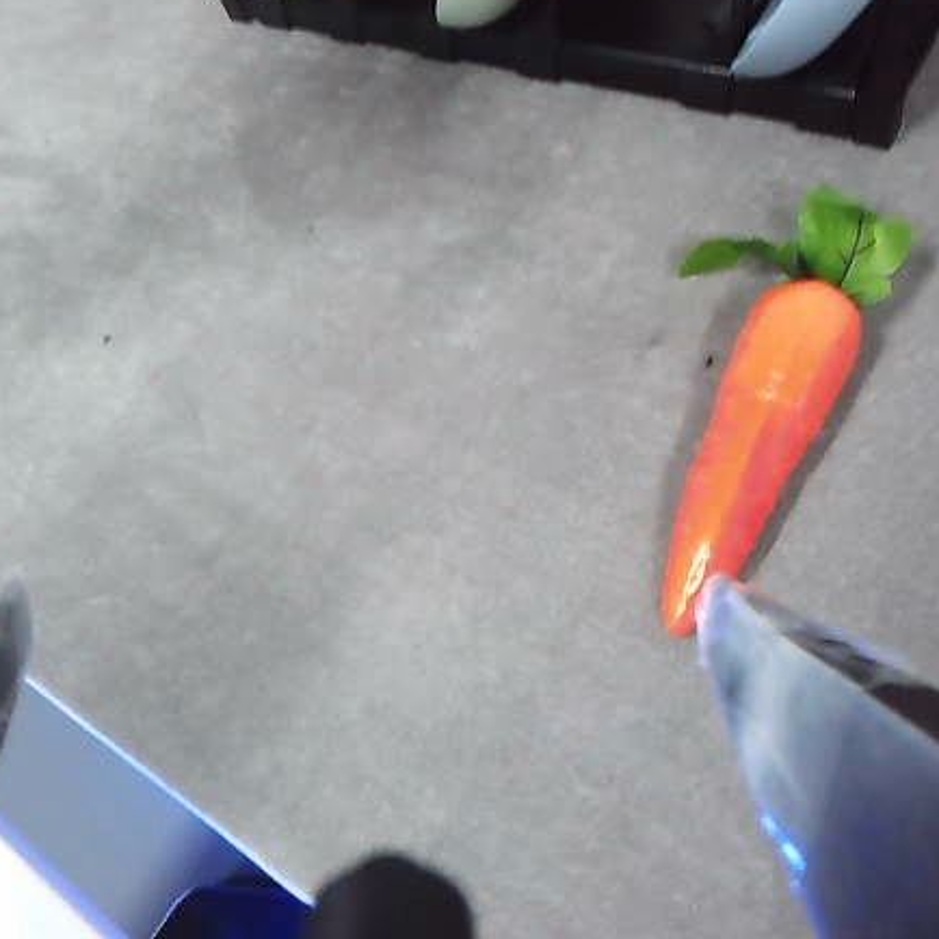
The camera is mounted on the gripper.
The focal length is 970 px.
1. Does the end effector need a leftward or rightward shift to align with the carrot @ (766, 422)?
right
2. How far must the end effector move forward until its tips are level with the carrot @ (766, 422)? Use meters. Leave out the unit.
0.211
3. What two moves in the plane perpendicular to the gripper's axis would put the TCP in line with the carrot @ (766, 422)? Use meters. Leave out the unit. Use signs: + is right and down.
[0.141, 0.057]
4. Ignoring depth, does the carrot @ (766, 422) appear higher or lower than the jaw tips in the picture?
higher
